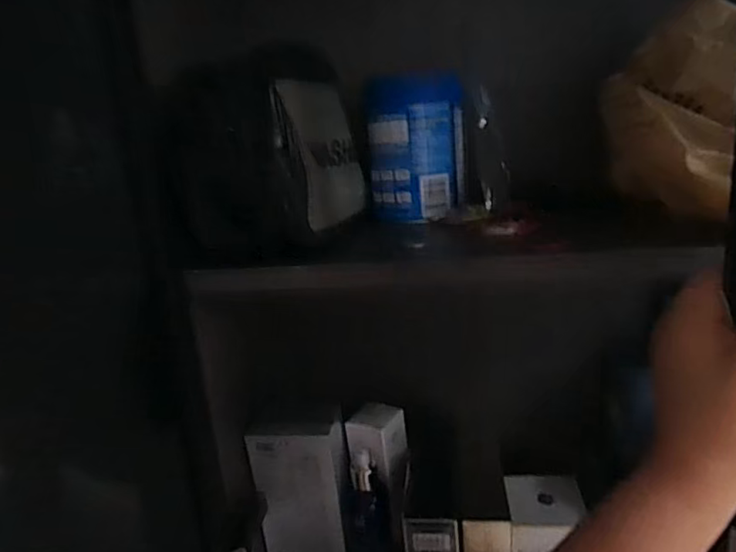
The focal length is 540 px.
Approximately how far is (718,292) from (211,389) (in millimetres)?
370

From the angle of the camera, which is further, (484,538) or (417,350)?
(417,350)

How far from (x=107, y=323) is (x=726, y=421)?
33.40 inches

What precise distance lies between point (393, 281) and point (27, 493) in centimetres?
95.8

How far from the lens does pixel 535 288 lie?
0.644m

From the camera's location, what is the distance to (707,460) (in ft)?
0.808

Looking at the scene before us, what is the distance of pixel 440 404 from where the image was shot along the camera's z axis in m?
0.641

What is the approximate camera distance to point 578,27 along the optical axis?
1.910 feet

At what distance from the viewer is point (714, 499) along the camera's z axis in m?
0.249

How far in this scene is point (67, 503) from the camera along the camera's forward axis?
3.938ft

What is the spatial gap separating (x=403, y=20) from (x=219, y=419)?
433 mm

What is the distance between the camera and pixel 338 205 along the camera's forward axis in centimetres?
47.8

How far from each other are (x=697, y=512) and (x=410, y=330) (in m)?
0.379

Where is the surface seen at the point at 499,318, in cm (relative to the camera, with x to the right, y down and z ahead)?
(15.6, 5.0, 64.4)

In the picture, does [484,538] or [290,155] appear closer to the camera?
[290,155]

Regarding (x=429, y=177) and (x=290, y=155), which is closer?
(x=290, y=155)

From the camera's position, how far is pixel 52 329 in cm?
74.2

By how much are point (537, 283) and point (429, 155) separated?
22.4 cm

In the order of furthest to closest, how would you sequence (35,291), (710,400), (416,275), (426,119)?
(35,291), (416,275), (426,119), (710,400)

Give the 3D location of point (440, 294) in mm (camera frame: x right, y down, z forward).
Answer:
(81, 20, 614)

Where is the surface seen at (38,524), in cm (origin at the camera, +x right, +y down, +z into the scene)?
(-69.0, 52.1, 113.8)

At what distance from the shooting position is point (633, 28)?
22.57 inches

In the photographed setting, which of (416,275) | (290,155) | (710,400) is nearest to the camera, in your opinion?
(710,400)
